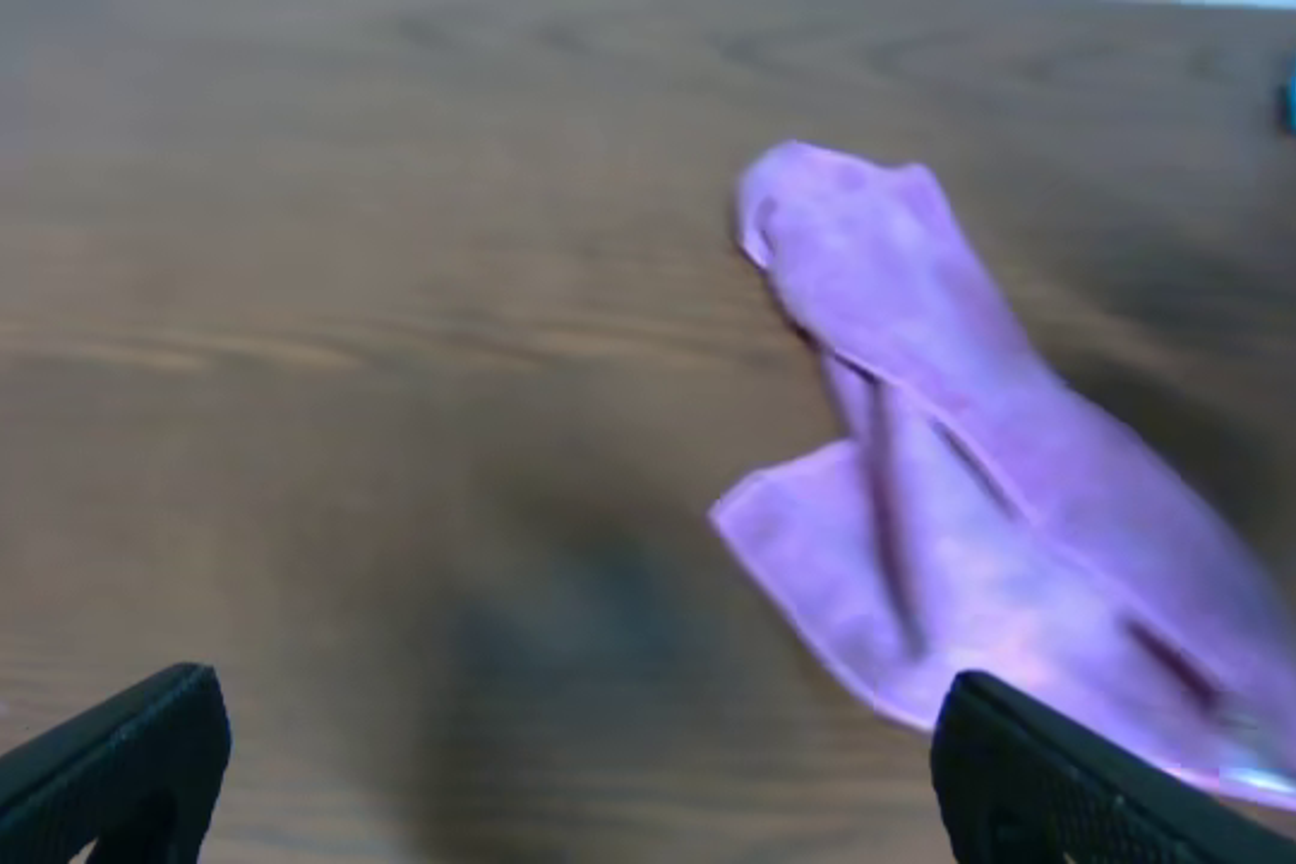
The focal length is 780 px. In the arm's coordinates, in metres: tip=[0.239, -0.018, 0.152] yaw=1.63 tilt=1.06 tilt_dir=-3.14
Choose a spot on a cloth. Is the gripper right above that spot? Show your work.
Cloth: pixel (985, 538)
Where the gripper would land: (509, 857)
Error right in the image: about 0.160 m
Error up in the image: about 0.098 m
Image right, in the arm's axes = (cos(yaw), sin(yaw)) = (cos(1.63), sin(1.63)) = (-0.059, 0.998)
Image up, in the arm's axes = (-sin(yaw), cos(yaw)) = (-0.998, -0.059)
Move = error right * image right + error up * image up = 0.160 * (-0.059, 0.998) + 0.098 * (-0.998, -0.059) = (-0.107, 0.154) m
Target = tip + move = (0.239, -0.018) + (-0.107, 0.154) = (0.132, 0.136) m
Length of the move = sqrt((-0.107)^2 + 0.154^2) = 0.188 m
Lined up (within 0.02 m)? 0.188 >= 0.02, so no
